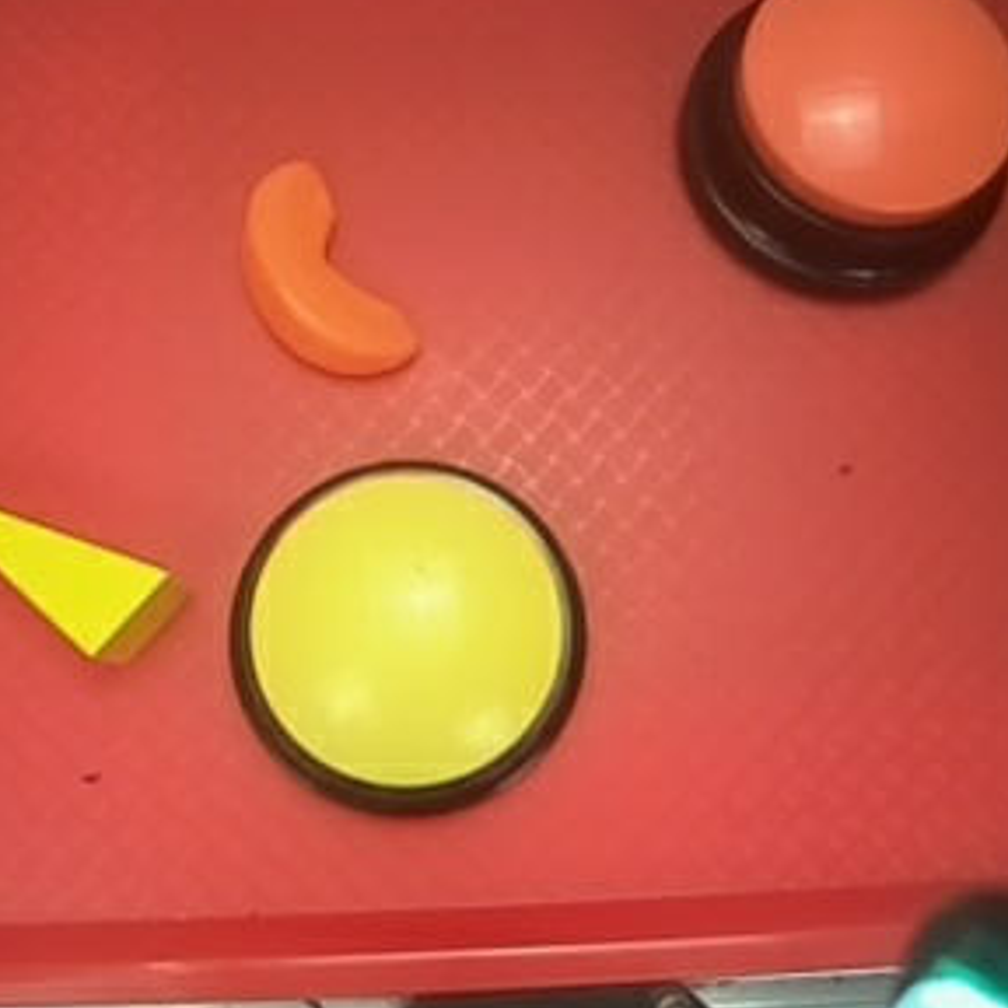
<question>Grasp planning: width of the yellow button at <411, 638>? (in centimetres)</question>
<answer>8 centimetres.</answer>
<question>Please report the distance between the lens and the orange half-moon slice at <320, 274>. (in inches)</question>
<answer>11 inches.</answer>
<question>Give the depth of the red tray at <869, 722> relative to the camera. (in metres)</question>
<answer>0.29 metres.</answer>
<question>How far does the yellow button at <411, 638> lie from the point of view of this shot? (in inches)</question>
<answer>10 inches.</answer>
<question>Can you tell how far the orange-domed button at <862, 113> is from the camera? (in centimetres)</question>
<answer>27 centimetres.</answer>
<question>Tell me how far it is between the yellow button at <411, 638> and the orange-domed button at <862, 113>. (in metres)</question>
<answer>0.16 metres.</answer>
